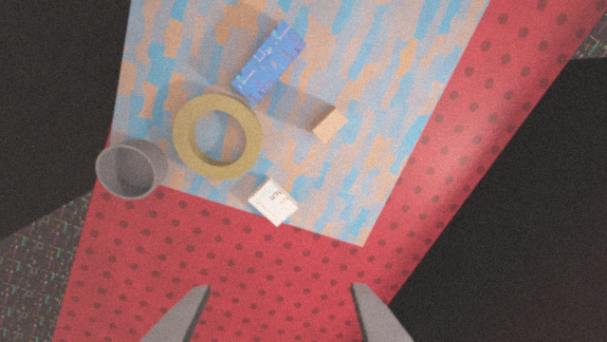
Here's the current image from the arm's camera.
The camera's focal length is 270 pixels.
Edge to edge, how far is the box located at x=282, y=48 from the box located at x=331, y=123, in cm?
7.1

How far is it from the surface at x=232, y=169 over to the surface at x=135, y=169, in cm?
14.3

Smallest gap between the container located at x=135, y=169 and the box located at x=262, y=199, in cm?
12.0

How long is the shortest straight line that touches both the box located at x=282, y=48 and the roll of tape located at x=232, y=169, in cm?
1.1

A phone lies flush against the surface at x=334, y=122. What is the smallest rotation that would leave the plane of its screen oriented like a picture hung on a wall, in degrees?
90

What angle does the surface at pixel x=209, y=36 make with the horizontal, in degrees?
0

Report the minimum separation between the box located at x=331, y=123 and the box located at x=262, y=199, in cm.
9.5

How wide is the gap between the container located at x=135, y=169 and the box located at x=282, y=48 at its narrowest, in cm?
14.2

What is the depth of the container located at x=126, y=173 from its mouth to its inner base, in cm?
3.3

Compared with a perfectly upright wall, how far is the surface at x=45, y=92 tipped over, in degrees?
0

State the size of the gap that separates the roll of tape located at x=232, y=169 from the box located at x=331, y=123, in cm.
6.6

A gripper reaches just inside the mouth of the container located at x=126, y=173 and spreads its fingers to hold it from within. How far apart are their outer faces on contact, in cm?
6.9

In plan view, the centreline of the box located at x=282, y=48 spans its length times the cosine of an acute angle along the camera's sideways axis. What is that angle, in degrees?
47

